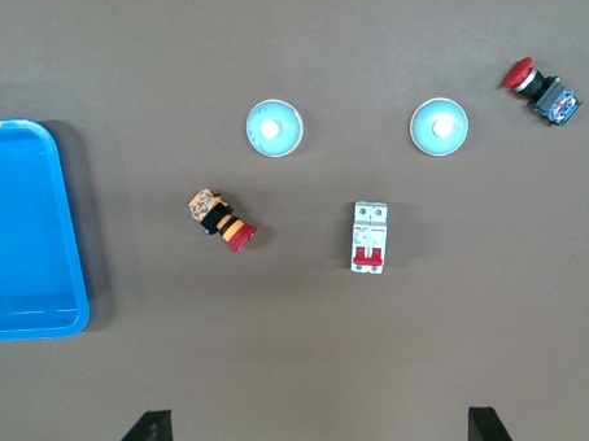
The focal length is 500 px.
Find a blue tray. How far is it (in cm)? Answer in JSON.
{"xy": [8, 271], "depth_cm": 62.7}
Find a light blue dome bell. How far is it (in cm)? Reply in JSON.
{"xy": [274, 122], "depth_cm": 53.7}
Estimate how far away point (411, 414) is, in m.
0.657
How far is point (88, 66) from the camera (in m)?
0.567
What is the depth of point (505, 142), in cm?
57.2
